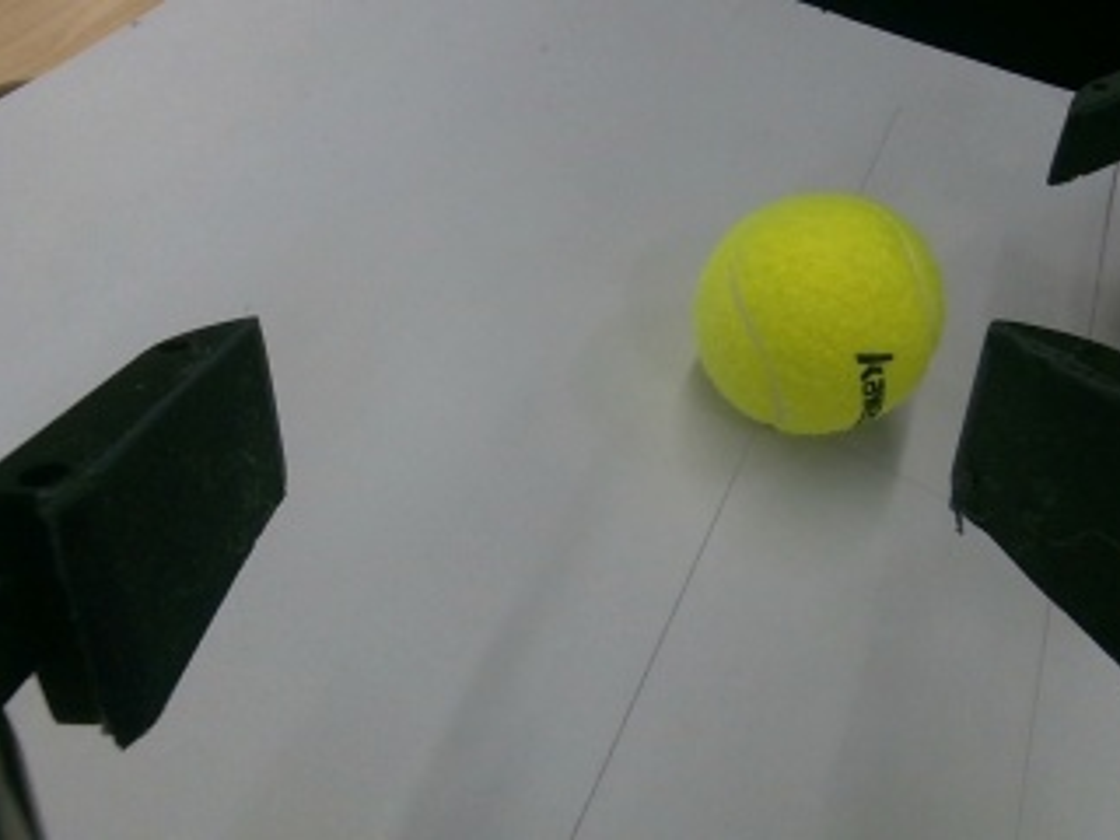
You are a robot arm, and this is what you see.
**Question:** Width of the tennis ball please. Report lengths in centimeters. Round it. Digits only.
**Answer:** 6

